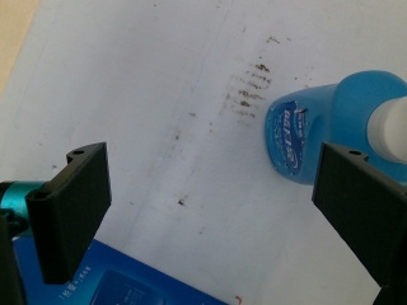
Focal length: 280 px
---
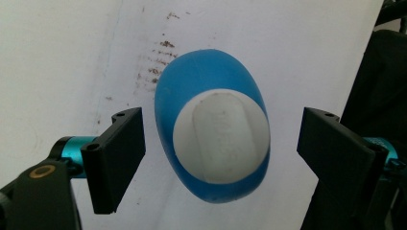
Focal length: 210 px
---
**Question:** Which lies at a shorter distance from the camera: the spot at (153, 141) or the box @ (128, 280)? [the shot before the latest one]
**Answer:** the box @ (128, 280)

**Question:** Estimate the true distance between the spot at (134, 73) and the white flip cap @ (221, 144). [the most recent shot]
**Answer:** 217mm

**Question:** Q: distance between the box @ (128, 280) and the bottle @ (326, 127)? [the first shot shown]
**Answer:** 234mm

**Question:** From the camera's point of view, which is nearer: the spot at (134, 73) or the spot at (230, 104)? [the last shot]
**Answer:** the spot at (230, 104)

